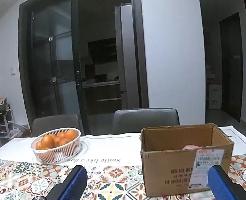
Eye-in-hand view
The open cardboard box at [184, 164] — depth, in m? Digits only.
0.34
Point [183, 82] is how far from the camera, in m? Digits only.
1.51
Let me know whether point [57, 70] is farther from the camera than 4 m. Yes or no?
no
